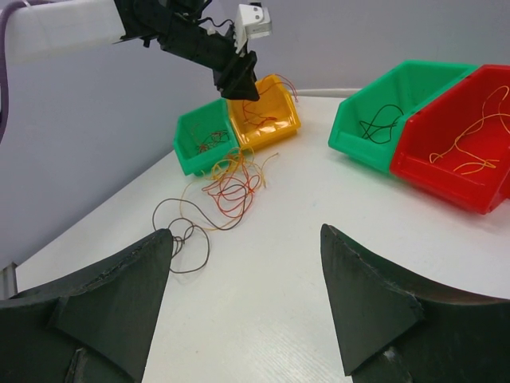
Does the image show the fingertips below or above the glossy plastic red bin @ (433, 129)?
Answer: Below.
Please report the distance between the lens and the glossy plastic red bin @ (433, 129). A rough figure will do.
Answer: Approximately 15 inches.
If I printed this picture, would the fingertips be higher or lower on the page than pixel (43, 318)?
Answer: Higher.
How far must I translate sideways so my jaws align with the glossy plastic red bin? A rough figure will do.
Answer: 9 inches to the right.
